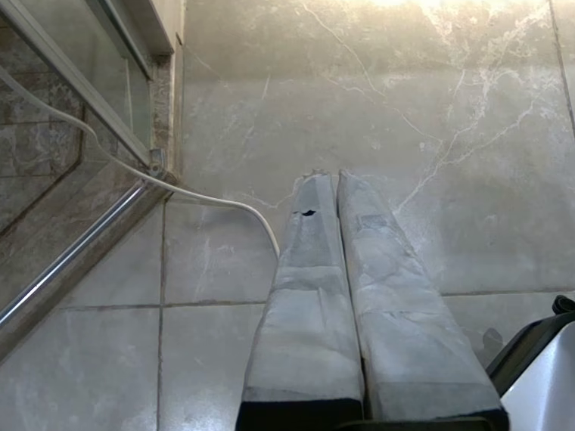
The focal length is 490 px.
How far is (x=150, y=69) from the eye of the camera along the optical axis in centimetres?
65.9

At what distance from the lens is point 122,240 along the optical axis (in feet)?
2.126

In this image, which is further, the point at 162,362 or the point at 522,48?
the point at 522,48

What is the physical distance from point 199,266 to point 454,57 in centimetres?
46.8

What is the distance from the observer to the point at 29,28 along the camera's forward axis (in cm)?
35.7

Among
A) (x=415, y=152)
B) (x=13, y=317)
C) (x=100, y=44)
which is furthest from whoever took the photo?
(x=415, y=152)

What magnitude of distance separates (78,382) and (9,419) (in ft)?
0.294

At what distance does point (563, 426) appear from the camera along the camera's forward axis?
382 millimetres

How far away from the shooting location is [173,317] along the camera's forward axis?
24.59 inches

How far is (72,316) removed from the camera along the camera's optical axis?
623 mm

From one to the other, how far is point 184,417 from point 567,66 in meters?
0.710

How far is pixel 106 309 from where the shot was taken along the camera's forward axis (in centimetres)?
62.6

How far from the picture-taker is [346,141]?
0.680m

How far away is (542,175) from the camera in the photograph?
0.664 metres

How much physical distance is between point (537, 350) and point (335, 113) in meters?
0.412

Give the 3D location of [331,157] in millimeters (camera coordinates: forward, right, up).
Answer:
(675, 59, 80)

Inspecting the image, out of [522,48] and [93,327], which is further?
[522,48]

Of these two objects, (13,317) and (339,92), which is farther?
(339,92)

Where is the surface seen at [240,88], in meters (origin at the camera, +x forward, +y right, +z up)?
(0.700, -0.068, 0.182)

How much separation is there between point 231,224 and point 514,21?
0.512 meters

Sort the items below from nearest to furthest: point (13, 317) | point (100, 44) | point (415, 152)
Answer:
point (100, 44)
point (13, 317)
point (415, 152)

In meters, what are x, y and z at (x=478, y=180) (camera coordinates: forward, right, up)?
(0.665, 0.260, 0.048)

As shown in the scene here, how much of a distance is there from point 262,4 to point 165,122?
0.244 meters
